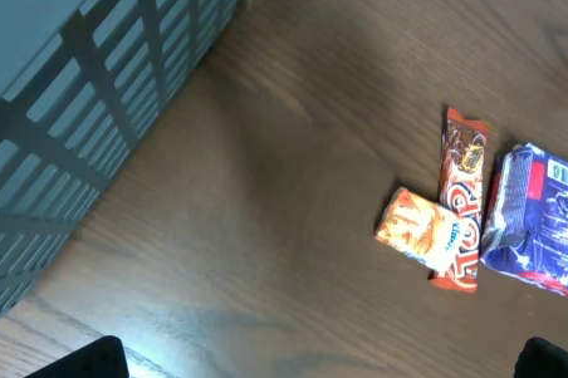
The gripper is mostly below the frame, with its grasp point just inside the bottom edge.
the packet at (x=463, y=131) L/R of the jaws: right
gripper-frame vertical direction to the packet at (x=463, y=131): down
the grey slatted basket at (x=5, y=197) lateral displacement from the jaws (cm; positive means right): -13.5
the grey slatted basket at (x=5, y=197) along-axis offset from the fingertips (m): 0.088
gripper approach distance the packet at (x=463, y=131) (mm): 331
